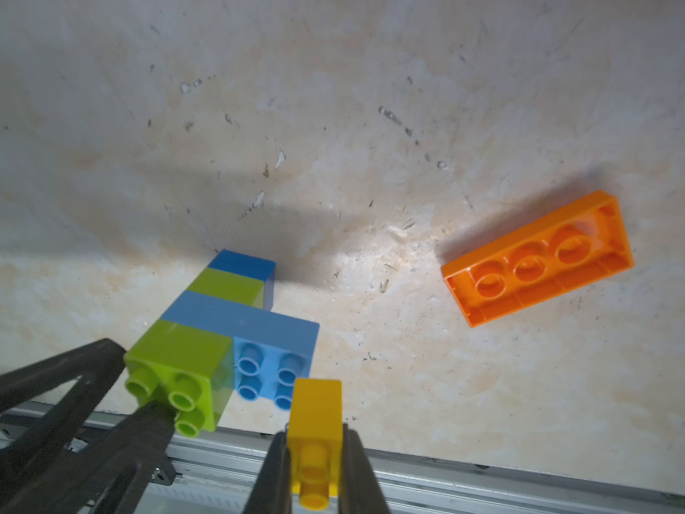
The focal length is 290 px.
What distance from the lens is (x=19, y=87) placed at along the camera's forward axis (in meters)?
0.131

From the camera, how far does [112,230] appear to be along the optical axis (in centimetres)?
16.3

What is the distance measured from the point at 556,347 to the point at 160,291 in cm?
23.9

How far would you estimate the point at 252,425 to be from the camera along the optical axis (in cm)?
23.7

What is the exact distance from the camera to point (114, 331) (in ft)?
0.671

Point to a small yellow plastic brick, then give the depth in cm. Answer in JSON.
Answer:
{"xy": [315, 414], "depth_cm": 7.6}

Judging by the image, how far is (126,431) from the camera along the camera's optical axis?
0.267ft

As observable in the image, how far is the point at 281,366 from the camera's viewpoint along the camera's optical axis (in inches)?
4.11

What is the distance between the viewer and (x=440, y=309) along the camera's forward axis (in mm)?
162

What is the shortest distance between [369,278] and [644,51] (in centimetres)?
12.2

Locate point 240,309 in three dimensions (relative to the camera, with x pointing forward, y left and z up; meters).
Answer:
(0.116, 0.043, -0.021)

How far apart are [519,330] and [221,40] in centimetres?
19.1

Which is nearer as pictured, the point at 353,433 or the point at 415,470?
the point at 353,433

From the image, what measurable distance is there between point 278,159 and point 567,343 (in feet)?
0.572

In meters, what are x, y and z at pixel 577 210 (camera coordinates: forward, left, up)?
(0.123, -0.091, 0.016)

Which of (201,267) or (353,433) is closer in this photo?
(353,433)

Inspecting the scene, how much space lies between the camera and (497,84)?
114 mm

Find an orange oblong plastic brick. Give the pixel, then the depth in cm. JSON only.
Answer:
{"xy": [534, 262], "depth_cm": 13.6}

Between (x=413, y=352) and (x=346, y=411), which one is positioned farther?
(x=346, y=411)
